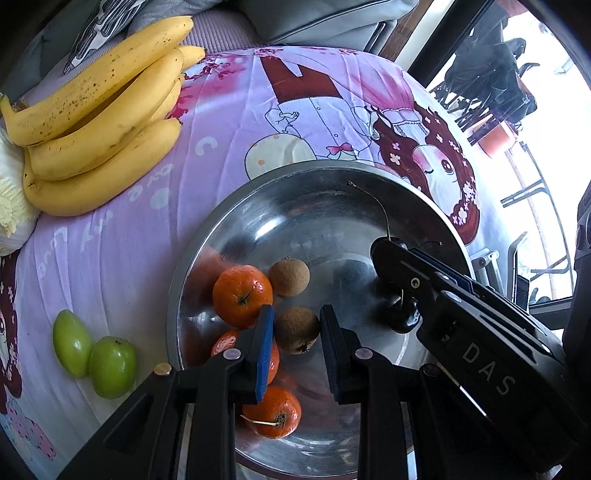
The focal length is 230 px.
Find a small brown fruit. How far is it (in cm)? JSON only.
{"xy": [298, 325], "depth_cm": 11.4}
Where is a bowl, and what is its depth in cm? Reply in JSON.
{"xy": [298, 211], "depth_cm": 16.4}
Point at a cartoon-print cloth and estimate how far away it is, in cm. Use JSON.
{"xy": [257, 110], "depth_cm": 18.8}
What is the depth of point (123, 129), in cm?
11.1
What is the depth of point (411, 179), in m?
0.194
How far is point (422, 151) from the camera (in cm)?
20.9
